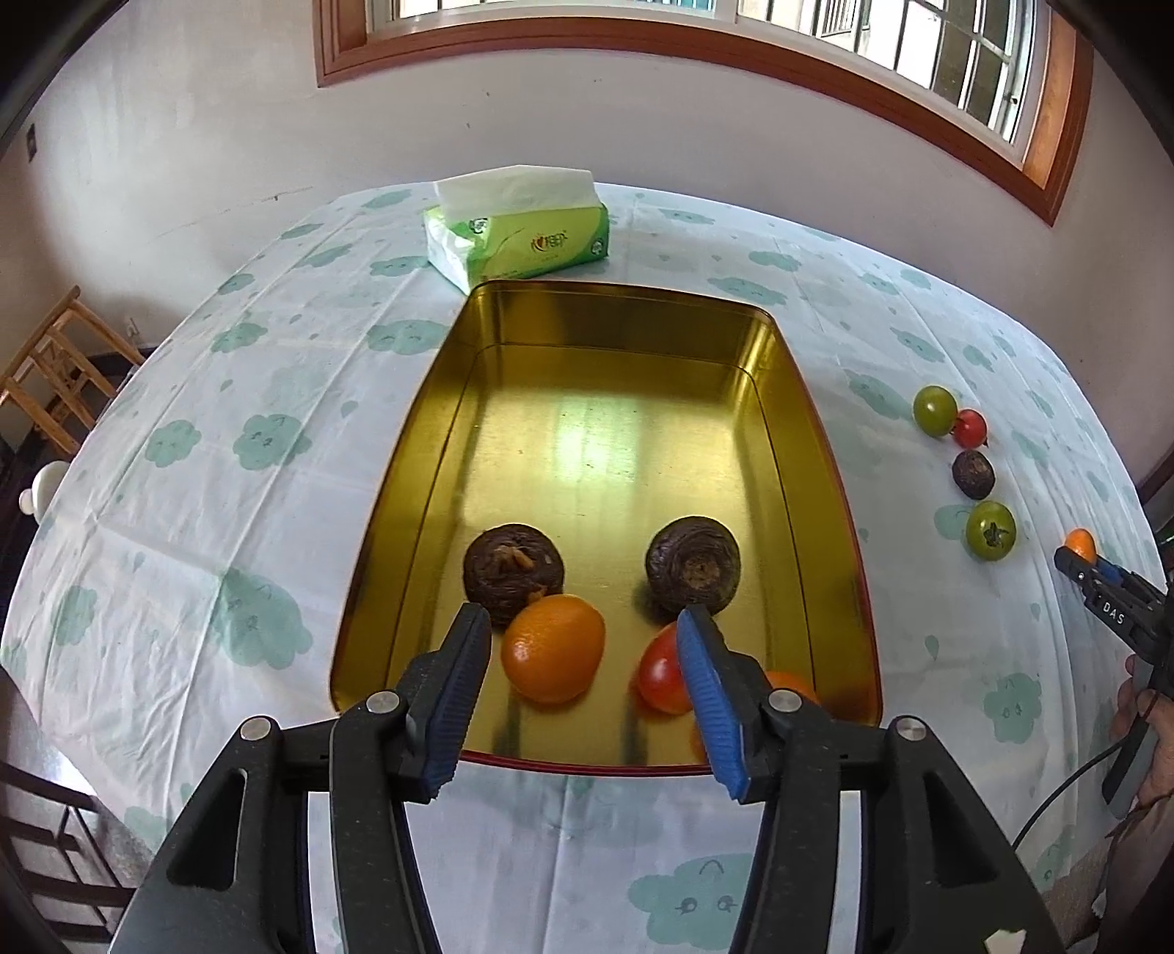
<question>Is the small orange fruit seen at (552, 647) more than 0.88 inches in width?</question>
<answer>Yes</answer>
